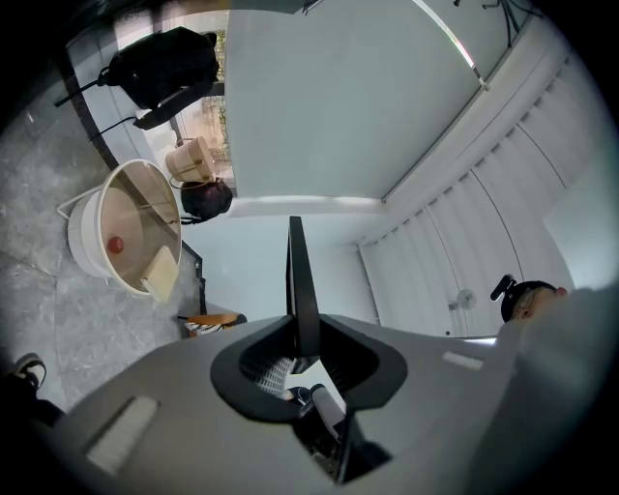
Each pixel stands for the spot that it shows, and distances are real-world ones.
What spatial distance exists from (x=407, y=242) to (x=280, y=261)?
1.917m

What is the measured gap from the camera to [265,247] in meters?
1.950

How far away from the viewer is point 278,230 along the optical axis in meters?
1.594

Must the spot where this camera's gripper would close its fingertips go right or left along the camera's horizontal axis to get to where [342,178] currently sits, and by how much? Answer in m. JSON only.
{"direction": "right", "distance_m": 0.307}

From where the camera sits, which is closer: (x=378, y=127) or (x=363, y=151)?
(x=378, y=127)

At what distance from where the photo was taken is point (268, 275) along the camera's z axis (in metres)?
2.111

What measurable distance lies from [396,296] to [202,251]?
2936 mm

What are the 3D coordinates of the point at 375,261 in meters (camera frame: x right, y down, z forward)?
(1.194, 0.276, 2.522)

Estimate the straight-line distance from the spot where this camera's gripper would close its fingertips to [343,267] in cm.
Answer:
245.4

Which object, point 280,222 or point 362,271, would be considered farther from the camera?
point 362,271

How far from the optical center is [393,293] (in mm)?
2146

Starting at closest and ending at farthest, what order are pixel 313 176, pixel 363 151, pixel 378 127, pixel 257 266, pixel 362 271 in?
pixel 378 127 < pixel 363 151 < pixel 313 176 < pixel 257 266 < pixel 362 271

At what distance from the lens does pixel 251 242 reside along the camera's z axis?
1.729 metres

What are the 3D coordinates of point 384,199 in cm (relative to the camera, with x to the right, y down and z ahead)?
(97.8, -61.8, 175.7)

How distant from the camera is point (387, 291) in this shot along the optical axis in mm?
2262

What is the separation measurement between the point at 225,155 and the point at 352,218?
4.916ft

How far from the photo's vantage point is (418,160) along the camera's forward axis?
3.844 feet

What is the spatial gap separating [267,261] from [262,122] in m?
1.807

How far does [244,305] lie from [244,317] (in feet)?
0.534

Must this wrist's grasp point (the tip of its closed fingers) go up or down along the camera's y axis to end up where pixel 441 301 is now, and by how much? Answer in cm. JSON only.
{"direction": "down", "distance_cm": 62.5}

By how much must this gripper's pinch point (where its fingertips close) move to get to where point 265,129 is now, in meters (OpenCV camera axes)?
(-0.283, -0.777, 0.626)

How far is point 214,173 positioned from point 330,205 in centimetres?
111.5

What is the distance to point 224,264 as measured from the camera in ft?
6.499

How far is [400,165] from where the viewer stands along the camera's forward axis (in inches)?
48.80

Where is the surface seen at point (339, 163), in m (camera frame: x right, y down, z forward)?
(0.254, -0.708, 1.140)

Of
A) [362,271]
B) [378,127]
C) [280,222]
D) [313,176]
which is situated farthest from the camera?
[362,271]

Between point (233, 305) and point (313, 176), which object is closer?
point (313, 176)
